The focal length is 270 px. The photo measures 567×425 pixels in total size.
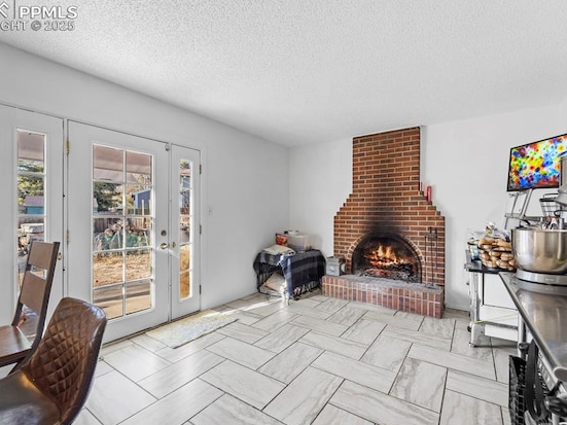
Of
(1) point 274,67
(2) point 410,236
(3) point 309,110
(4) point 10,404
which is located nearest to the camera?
(4) point 10,404

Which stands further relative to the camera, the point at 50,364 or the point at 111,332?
the point at 111,332

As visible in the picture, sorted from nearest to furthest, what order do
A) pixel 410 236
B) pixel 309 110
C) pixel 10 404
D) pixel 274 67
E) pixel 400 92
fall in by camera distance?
pixel 10 404 → pixel 274 67 → pixel 400 92 → pixel 309 110 → pixel 410 236

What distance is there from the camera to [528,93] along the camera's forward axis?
2661 mm

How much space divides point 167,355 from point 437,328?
2.67 metres

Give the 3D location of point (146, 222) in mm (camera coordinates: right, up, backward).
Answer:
(-1401, -106, -2773)

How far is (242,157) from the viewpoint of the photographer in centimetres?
391

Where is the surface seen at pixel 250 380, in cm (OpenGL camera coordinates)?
(-24, -122, -198)

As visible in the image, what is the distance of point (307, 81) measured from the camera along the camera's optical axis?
7.95 feet

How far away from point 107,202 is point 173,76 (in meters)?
1.27

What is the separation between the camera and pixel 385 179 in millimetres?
3925

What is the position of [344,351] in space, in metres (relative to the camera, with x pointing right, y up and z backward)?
(0.53, -1.22, -2.41)

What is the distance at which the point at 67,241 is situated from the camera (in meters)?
2.22

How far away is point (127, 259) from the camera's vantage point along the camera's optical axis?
2.62 metres

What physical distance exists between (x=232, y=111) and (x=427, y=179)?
266 cm

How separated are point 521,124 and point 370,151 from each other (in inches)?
65.2

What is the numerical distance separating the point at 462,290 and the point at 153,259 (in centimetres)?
366

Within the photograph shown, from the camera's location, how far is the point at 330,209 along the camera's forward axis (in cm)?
445

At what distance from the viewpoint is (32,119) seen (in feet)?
6.59

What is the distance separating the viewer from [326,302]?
3764mm

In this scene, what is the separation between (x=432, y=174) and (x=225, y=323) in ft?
10.4

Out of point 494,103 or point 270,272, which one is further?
point 270,272

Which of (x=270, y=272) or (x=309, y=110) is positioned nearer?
(x=309, y=110)
